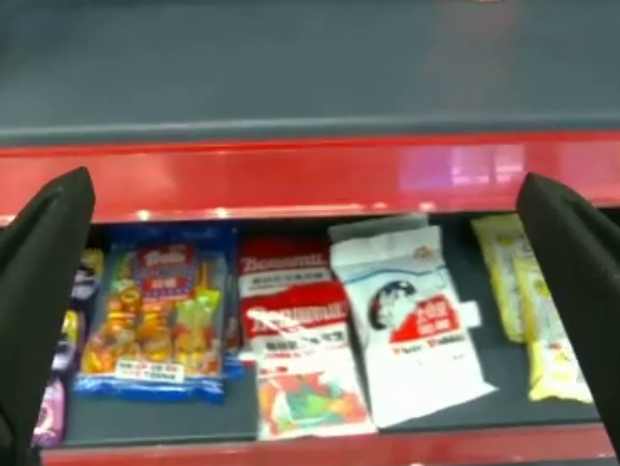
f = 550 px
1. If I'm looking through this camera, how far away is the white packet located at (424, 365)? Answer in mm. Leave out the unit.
600
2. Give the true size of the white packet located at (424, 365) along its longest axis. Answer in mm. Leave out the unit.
200
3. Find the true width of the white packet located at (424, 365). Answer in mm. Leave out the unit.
122
